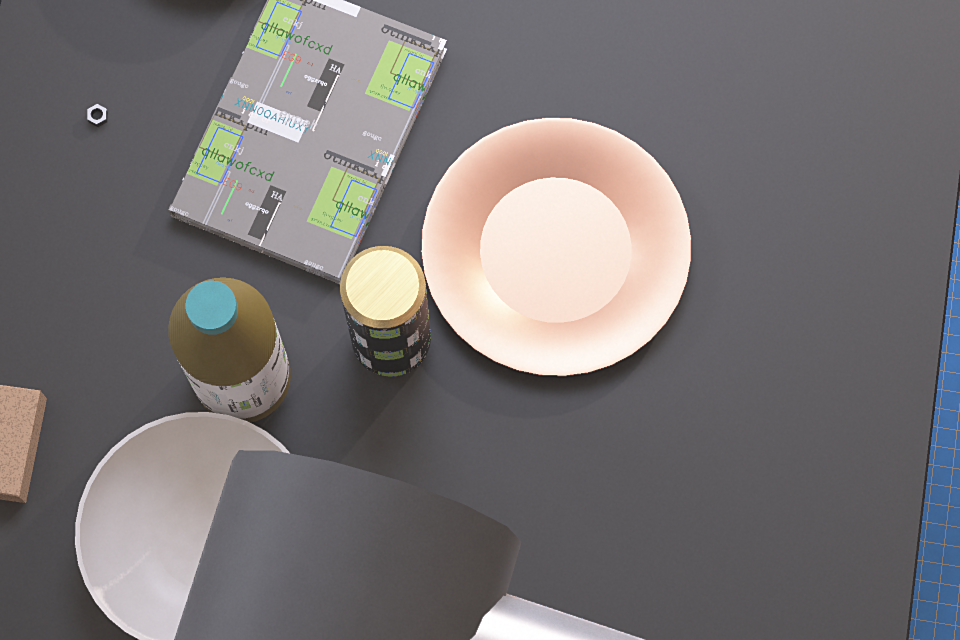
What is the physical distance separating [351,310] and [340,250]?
0.137m

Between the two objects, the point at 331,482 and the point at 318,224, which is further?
the point at 318,224

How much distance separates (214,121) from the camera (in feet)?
5.150

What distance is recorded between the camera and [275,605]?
2.520 ft

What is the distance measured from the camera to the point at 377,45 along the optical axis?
158.4cm

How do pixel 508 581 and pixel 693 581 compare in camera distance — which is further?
pixel 693 581

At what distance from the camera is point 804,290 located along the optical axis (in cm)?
155.4

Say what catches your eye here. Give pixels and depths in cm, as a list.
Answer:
- nut [93, 111]: 158.6 cm
- plate [556, 246]: 155.9 cm

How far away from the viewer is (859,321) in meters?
1.548

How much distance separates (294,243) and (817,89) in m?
0.377

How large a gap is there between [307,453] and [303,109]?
0.237 m

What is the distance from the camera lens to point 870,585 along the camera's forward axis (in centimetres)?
150.2

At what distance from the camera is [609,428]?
1530 millimetres

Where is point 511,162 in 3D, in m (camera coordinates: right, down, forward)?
(0.021, -0.107, 1.568)

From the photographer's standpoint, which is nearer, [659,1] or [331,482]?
[331,482]

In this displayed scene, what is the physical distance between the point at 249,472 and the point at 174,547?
72.4 centimetres

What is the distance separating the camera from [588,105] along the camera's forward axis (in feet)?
5.215

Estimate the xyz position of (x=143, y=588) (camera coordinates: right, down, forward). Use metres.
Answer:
(-0.219, 0.175, 1.494)
